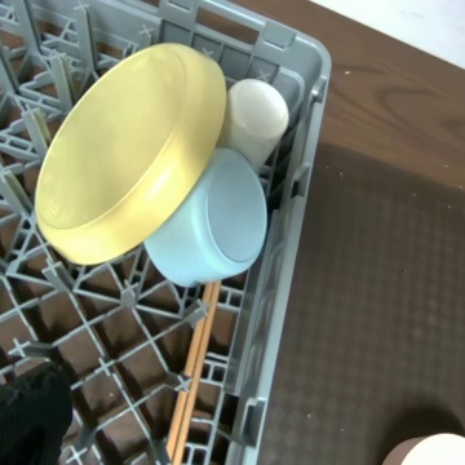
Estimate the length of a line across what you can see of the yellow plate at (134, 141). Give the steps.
True size ≈ 16.4 cm
Edge pixels: (57, 249), (202, 54)
Size in pixels = sqrt((202 - 57)^2 + (249 - 54)^2) = 243 px
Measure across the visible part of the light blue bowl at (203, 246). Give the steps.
True size ≈ 10.7 cm
Edge pixels: (174, 284), (256, 177)
Size in pixels = sqrt((256 - 174)^2 + (284 - 177)^2) = 135 px
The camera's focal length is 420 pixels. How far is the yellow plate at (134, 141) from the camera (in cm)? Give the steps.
Distance = focal length * true size / size in pixels = 420 * 16.4 / 243 = 28.3 cm
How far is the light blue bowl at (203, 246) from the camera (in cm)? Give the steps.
Distance = focal length * true size / size in pixels = 420 * 10.7 / 135 = 33.3 cm
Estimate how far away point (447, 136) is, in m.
0.551
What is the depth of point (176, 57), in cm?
28.9
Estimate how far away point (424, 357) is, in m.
0.444
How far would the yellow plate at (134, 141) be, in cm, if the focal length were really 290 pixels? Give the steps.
Distance = focal length * true size / size in pixels = 290 * 16.4 / 243 = 19.6 cm
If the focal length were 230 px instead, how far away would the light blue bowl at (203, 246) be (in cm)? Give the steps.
Distance = focal length * true size / size in pixels = 230 * 10.7 / 135 = 18.2 cm
